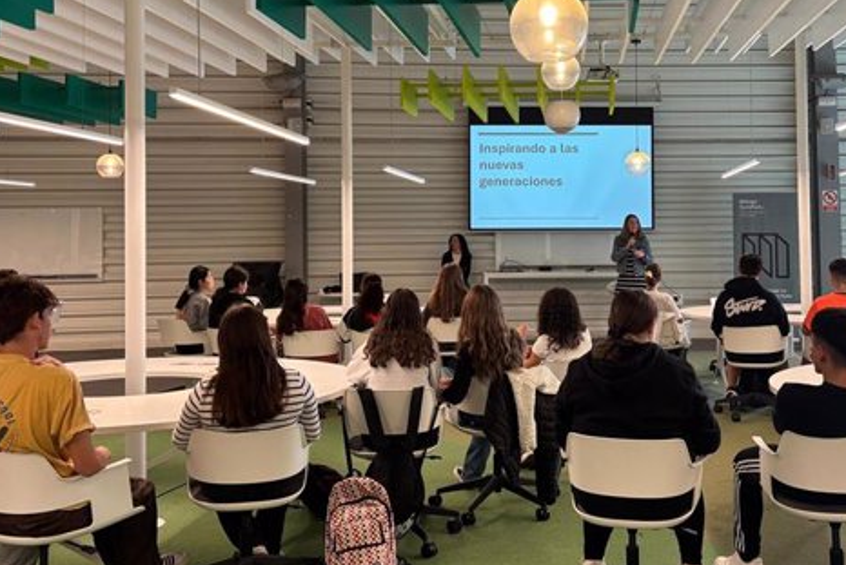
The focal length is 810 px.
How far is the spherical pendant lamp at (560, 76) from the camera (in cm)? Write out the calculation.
Endpoints: (540, 74), (581, 74)
True span ≈ 28.4 cm
Span in pixels = 581 − 540 = 41 px
Distance = focal length × true span ÷ span in pixels = 810 × 28.4 ÷ 41 = 561.1 cm
